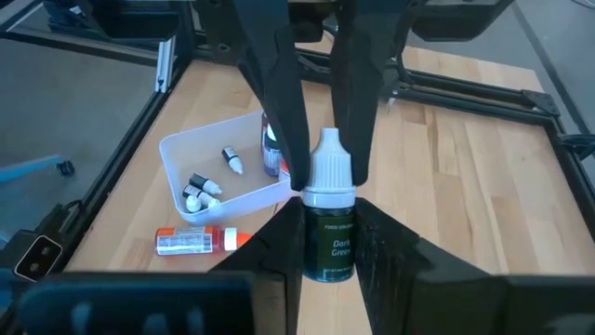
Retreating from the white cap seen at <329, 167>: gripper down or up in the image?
Down.
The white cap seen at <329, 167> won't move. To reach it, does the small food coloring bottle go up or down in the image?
Up.
